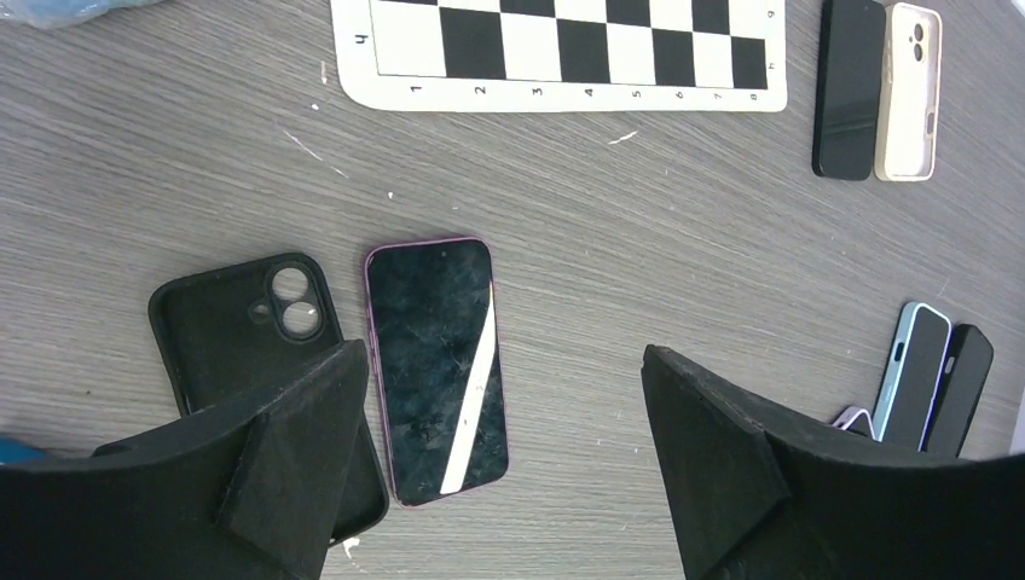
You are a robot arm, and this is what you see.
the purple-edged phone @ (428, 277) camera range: 28.3 centimeters.
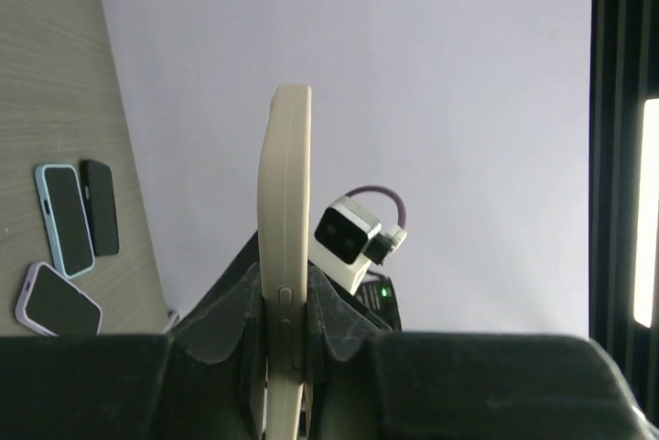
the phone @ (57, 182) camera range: 52.6 centimeters.
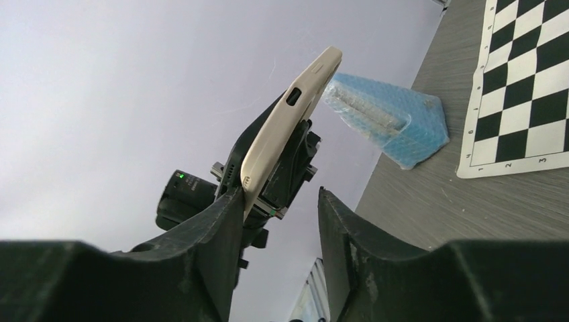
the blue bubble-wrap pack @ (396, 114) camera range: 46.1 centimeters.
